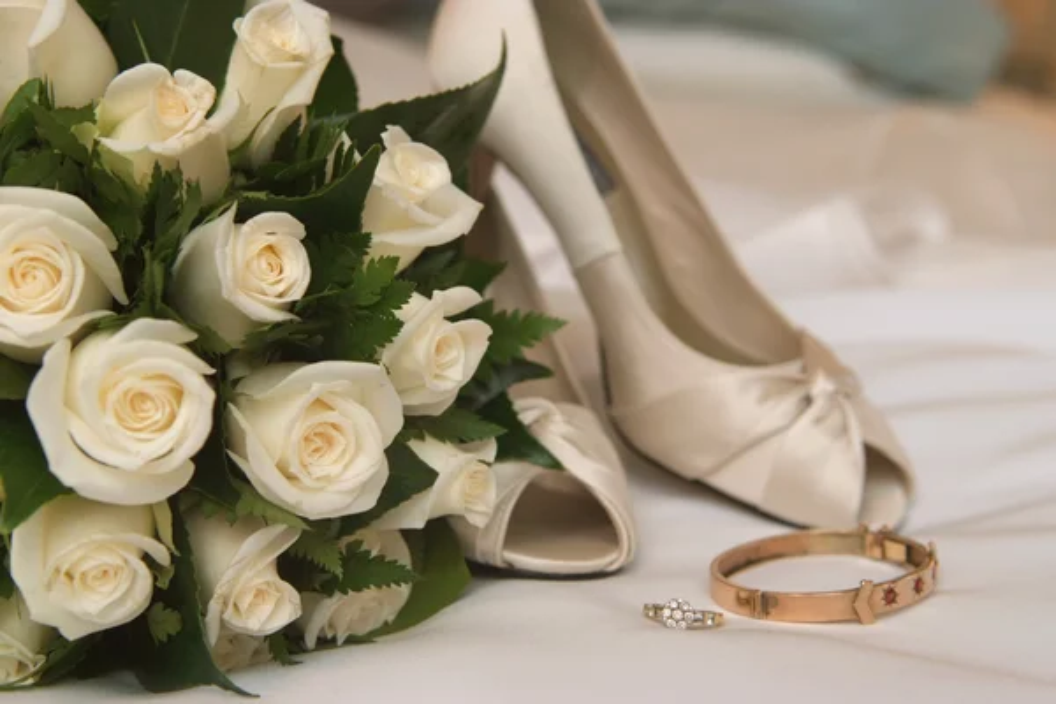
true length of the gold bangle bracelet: 7 centimetres
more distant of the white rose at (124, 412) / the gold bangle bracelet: the gold bangle bracelet
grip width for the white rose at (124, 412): 5 centimetres
